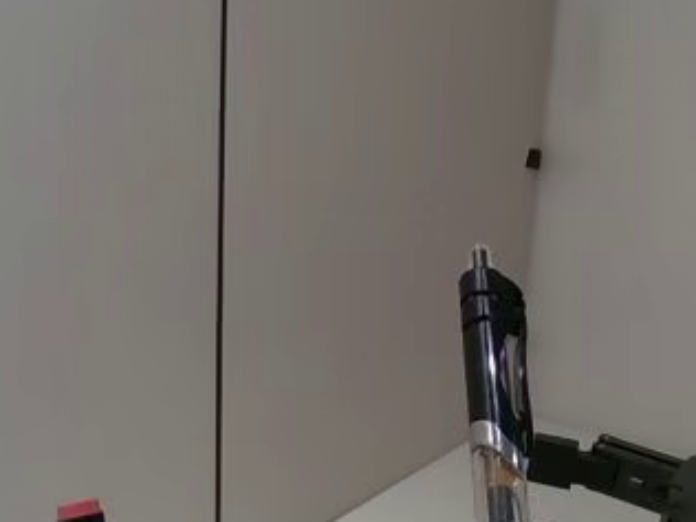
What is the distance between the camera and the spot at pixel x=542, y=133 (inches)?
approx. 31.1 inches
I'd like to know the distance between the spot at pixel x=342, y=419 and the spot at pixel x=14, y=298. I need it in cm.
approx. 27.5 centimeters
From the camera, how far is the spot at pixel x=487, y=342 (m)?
approx. 0.176 meters
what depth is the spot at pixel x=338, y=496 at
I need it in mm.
approx. 622 millimeters
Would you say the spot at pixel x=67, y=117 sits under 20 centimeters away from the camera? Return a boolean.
false
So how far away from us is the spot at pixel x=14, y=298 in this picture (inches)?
approx. 15.6 inches
